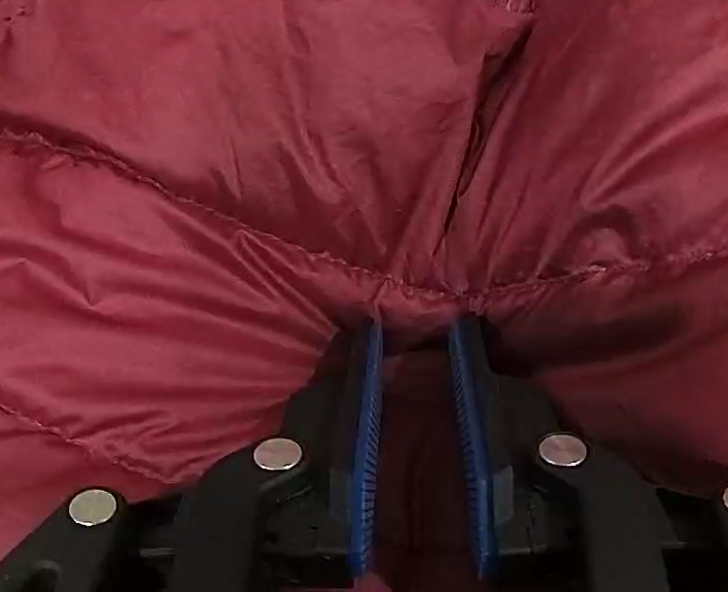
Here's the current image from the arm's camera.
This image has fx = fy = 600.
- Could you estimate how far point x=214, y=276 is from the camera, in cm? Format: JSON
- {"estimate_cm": 12.5}
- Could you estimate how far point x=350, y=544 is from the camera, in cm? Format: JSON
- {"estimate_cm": 7.0}
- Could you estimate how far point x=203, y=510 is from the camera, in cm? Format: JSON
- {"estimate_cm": 7.1}
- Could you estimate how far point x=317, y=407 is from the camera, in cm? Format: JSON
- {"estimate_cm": 9.4}
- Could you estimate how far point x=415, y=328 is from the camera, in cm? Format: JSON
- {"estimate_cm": 12.3}
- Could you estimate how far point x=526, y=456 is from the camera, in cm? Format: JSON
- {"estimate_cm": 8.2}
